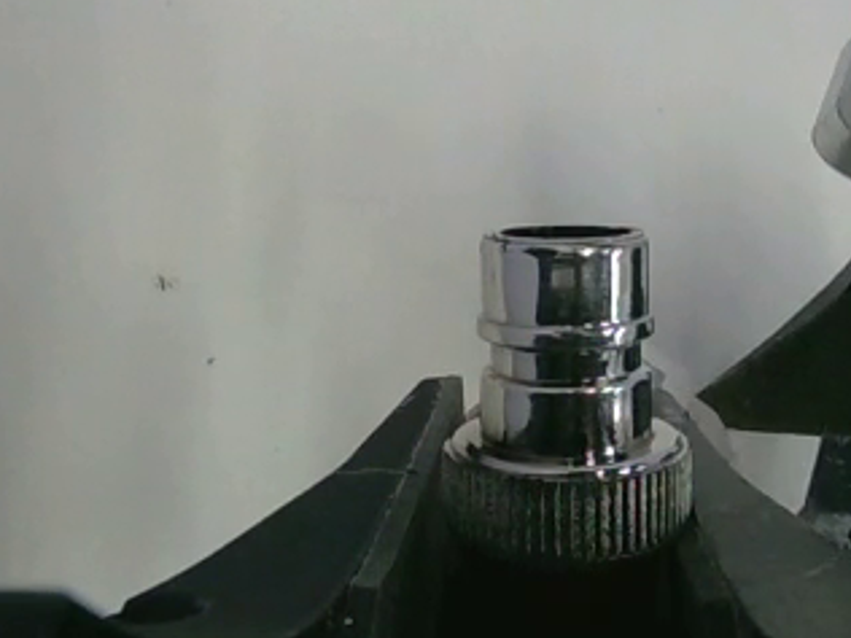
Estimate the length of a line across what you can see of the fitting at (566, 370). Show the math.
Real size ≈ 3.2 cm
Edge pixels: (566, 227), (566, 566)
Size in pixels = 566 − 227 = 339 px
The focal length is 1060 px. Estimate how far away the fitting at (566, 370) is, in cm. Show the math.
Distance = focal length × real size ÷ size in pixels = 1060 × 3.2 ÷ 339 = 10.0 cm
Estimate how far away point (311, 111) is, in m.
0.312
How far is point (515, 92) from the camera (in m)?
0.352
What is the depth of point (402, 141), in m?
0.324
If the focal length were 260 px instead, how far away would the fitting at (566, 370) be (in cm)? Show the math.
Distance = focal length × real size ÷ size in pixels = 260 × 3.2 ÷ 339 = 2.5 cm
